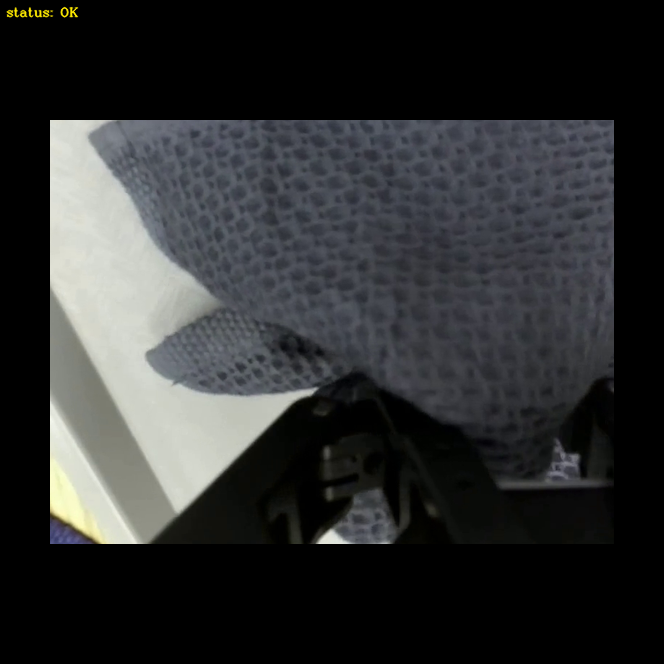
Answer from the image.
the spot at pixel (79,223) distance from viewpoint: 17.4 centimetres
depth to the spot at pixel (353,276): 12.1 centimetres
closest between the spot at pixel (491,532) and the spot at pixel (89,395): the spot at pixel (491,532)
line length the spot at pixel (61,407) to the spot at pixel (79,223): 6.3 centimetres
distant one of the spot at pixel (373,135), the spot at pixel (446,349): the spot at pixel (373,135)
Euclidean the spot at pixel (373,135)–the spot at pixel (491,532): 10.0 centimetres
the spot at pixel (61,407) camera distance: 19.0 centimetres
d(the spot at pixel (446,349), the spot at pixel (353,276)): 2.8 centimetres
